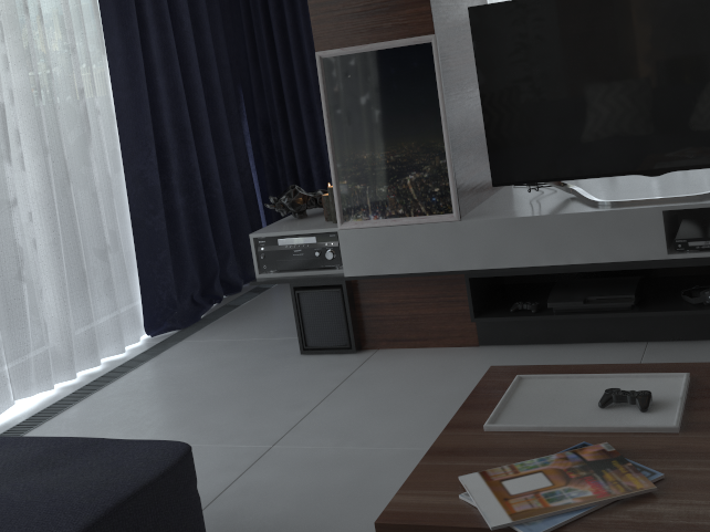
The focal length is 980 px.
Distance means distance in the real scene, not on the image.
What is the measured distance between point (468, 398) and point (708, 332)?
1.47m

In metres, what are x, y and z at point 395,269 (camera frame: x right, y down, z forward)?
(0.16, 0.01, 3.80)

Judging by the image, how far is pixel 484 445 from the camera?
6.82ft

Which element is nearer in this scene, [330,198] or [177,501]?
[177,501]

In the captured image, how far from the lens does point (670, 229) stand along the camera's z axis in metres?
3.52

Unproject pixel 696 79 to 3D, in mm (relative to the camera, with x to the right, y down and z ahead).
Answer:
(1211, -658, 3370)

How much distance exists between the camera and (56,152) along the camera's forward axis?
4161mm

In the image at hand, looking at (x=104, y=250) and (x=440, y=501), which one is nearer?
(x=440, y=501)

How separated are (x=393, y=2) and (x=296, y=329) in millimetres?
1371

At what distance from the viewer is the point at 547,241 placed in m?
3.53

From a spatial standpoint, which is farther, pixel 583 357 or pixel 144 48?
pixel 144 48

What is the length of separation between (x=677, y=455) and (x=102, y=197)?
10.1ft

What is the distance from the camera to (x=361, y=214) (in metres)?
3.81

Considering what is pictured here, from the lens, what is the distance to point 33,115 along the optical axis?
158 inches

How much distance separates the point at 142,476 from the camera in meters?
2.34

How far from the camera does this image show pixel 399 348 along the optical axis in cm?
394

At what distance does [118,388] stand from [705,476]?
2.73m

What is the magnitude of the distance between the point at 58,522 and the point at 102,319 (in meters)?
2.36

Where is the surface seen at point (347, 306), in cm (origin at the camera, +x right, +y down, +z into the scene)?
(-3, 16, 392)

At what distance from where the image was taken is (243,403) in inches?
142

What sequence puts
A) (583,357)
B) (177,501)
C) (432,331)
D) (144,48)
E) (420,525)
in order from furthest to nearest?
(144,48) > (432,331) > (583,357) > (177,501) > (420,525)

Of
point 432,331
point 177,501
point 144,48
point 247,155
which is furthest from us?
point 247,155

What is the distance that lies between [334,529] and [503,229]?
1.41 meters
